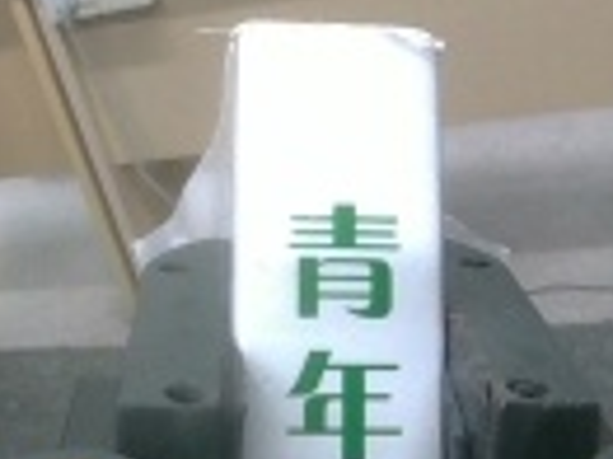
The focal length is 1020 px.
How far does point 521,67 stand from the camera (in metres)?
1.44

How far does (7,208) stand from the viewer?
233.1cm

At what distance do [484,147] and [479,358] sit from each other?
205.2 cm

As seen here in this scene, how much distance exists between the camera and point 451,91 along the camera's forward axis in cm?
148.2

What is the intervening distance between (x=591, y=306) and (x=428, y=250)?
158.6 centimetres

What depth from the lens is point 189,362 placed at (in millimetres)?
82

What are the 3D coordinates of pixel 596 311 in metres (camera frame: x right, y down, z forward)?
(0.442, 0.127, 1.600)

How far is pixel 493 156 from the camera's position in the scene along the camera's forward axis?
2.07 meters

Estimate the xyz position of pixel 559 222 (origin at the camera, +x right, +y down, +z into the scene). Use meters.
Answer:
(0.437, -0.011, 1.821)

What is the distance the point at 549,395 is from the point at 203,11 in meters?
1.44

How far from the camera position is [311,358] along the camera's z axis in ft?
0.30

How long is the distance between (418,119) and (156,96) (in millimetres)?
1508

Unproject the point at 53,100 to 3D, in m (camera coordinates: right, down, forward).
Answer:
(-0.402, -0.203, 1.591)

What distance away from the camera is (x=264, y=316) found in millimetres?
92

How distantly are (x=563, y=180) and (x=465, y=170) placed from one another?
200mm

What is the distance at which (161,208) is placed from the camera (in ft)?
5.81

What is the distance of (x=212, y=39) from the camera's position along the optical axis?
1.50 m
